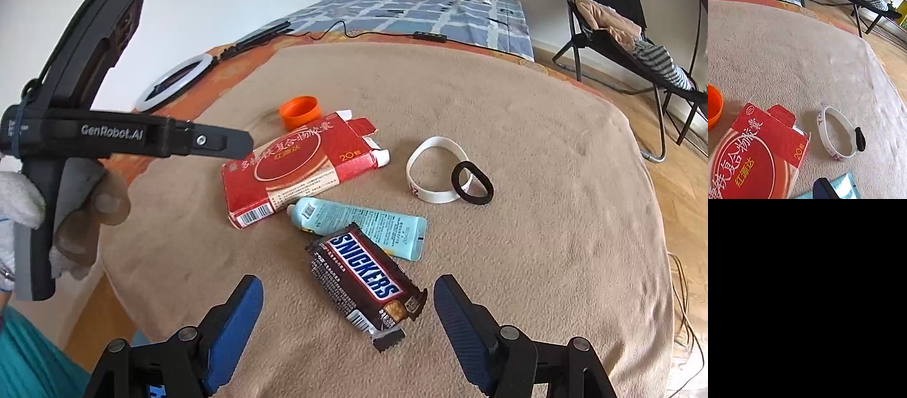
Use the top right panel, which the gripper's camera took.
- How far is it from the spot at pixel 899,52 over to the red box located at 749,179? Answer in a sentence.
- distance from the spot at pixel 899,52 to the red box located at 749,179 is roughly 217.2 centimeters
- which one is more distant the red box located at 749,179 or the spot at pixel 899,52
Answer in a sentence.
- As for the red box located at 749,179 and the spot at pixel 899,52, the farther away is the spot at pixel 899,52.
- Tell me the distance between the camera and the spot at pixel 859,56. Answer in a sentence.
- Measured from the camera, the spot at pixel 859,56 is 44.0 centimeters away.
- The spot at pixel 839,66 is how far from the camera? Answer in a sentence.
- The depth of the spot at pixel 839,66 is 35.6 centimeters.
- Is the spot at pixel 874,171 nearer the camera than the spot at pixel 885,129 is? (yes/no)
- Yes
- Can you tell how much farther the camera is from the spot at pixel 831,15 than from the spot at pixel 866,170? Answer in a sentence.
- With the spot at pixel 866,170 set to zero depth, the spot at pixel 831,15 sits at 125.9 centimeters.
